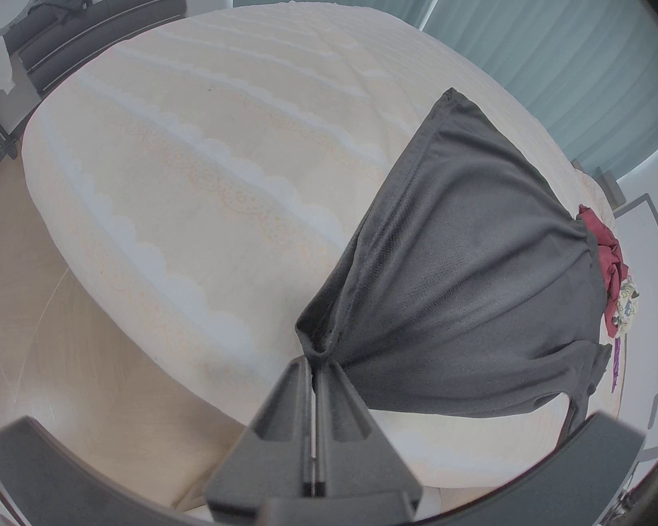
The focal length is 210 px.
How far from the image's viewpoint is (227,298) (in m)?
0.092

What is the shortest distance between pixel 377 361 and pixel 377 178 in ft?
0.392

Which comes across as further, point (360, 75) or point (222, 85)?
point (360, 75)

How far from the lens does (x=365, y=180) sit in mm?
138

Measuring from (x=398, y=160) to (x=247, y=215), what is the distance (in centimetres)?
12.6

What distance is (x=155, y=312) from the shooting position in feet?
0.270

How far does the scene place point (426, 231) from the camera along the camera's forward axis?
13.2cm

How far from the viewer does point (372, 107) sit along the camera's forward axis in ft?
0.571

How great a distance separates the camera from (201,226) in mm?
98

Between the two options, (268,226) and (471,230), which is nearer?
(268,226)

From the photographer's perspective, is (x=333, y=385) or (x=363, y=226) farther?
(x=363, y=226)

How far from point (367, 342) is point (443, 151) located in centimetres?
18.2

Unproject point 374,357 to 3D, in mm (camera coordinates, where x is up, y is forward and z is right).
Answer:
(-49, 100, 24)

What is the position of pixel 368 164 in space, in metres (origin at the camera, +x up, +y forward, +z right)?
(0.073, 0.144, 0.030)

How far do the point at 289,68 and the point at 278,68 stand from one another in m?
0.013

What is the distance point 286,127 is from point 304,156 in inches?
1.34

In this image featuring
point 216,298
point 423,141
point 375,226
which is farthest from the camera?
point 423,141

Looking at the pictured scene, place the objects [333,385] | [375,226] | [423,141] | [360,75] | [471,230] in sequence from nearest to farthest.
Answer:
[333,385] → [375,226] → [471,230] → [423,141] → [360,75]

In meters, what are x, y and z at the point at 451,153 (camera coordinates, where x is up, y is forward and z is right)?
(0.104, 0.170, 0.120)

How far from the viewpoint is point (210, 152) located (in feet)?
0.367

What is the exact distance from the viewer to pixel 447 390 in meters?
0.105

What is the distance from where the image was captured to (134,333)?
0.082 metres

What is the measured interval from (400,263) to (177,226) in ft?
0.419
